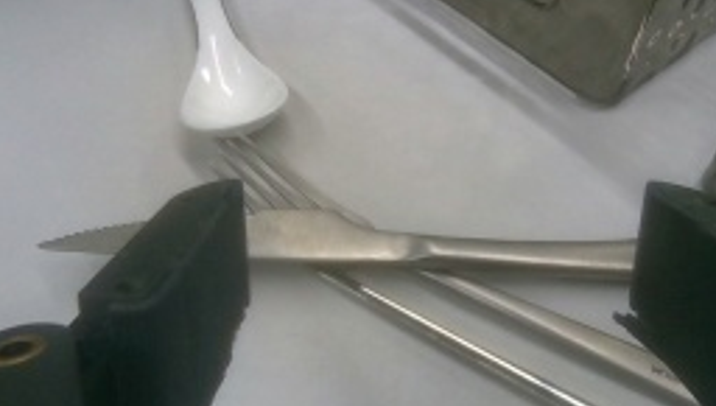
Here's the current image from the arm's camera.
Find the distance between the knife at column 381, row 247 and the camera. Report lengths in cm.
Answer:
The knife at column 381, row 247 sits about 19.8 cm away.
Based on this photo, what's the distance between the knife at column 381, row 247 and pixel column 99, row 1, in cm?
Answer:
I'd say 21.5 cm.
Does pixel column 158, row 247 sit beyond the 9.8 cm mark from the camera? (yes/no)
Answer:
No.
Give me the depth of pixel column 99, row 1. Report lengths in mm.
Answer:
It's roughly 311 mm from the lens.
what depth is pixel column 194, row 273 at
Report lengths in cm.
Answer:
Maybe 7.7 cm.
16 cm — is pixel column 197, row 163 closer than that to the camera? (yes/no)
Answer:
No.
